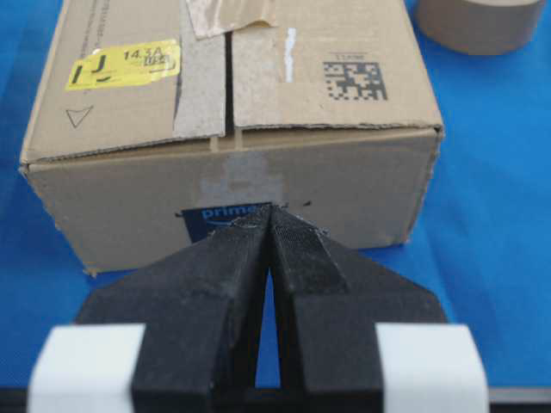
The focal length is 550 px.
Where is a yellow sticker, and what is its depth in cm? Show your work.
Position in the image: (133, 64)
Opposite edges: (70, 73), (180, 59)
Size in pixels = sqrt((180 - 70)**2 + (73 - 59)**2) = 111 px
Real size ~ 6.0 cm
Depth = focal length * real size / size in pixels = 550 * 6.0 / 111 = 29.7 cm
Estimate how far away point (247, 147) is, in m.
0.26
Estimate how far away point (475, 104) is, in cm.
42.5
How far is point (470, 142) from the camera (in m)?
0.40
